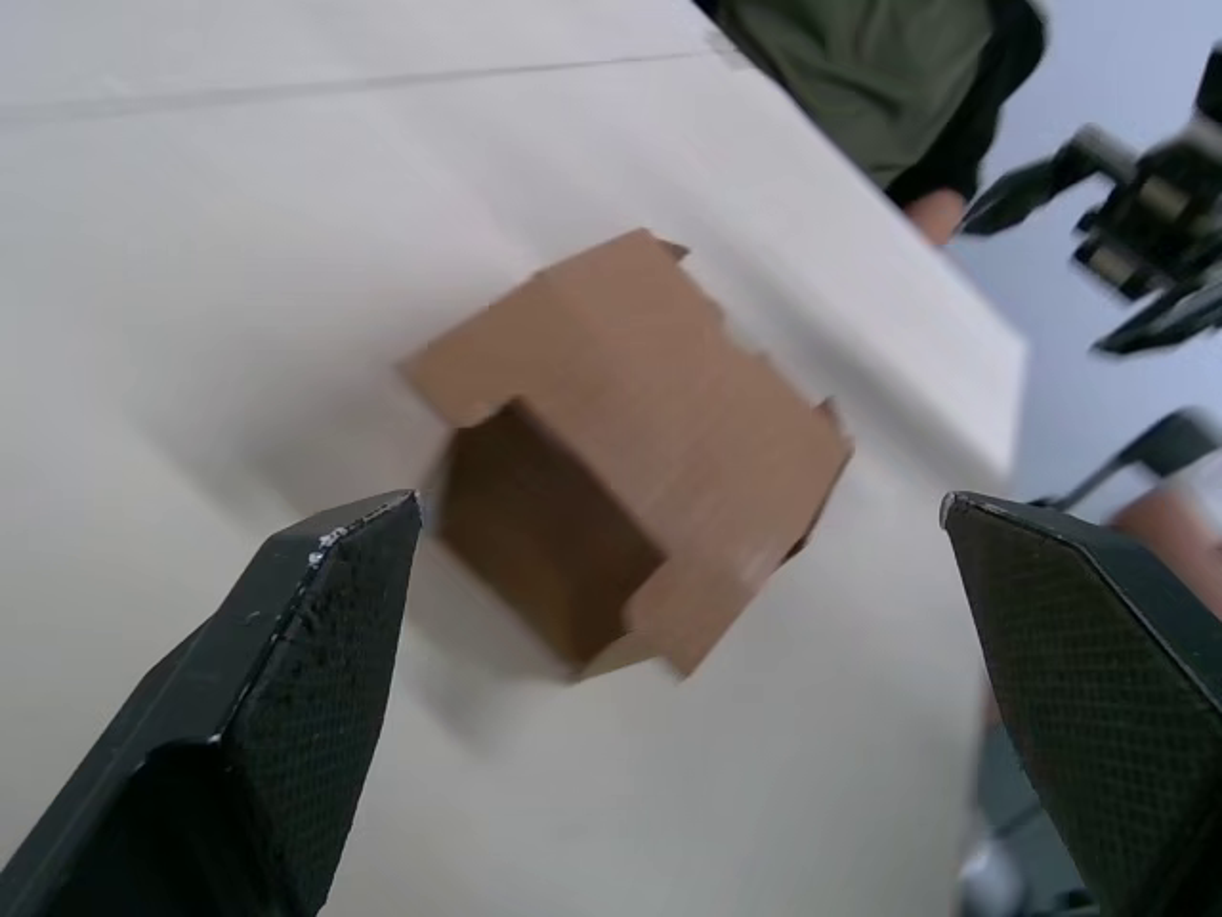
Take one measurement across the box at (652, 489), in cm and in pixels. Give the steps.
Physical size ≈ 10.0 cm
Endpoints: (483, 312), (752, 595)
Size in the image = sqrt((752 - 483)^2 + (595 - 312)^2) = 390 px
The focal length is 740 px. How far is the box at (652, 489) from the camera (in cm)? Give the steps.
Depth = focal length * physical size / size in the image = 740 * 10.0 / 390 = 19.0 cm
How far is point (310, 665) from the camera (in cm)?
6.6
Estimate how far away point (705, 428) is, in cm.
21.4
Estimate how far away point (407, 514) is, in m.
0.10
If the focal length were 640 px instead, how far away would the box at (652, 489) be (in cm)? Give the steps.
Depth = focal length * physical size / size in the image = 640 * 10.0 / 390 = 16.4 cm
